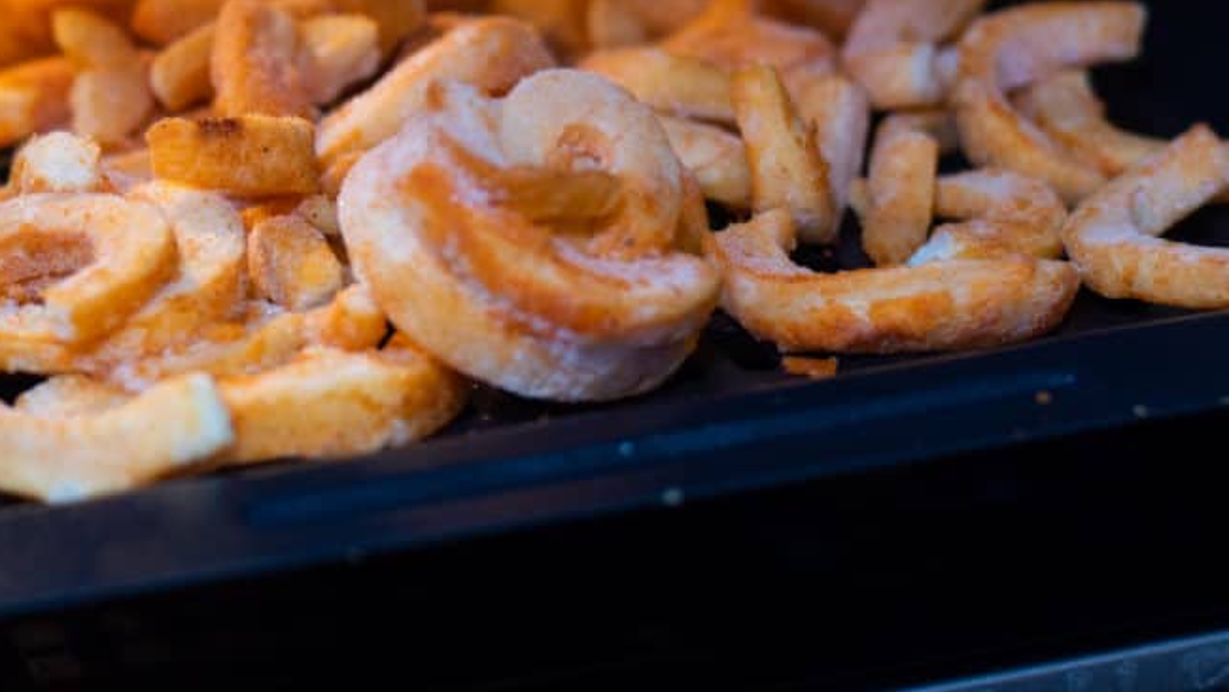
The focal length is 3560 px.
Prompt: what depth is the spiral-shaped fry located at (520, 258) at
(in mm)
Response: 491 millimeters.

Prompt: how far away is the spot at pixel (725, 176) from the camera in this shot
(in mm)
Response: 569 millimeters.

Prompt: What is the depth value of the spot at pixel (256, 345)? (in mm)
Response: 514 millimeters.

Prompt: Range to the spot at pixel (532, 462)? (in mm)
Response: 475 millimeters.

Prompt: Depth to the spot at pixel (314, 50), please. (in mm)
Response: 598 millimeters.

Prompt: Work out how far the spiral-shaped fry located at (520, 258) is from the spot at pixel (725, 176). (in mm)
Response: 88 millimeters.

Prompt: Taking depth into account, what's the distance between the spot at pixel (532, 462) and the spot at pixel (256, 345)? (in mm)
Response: 55 millimeters.

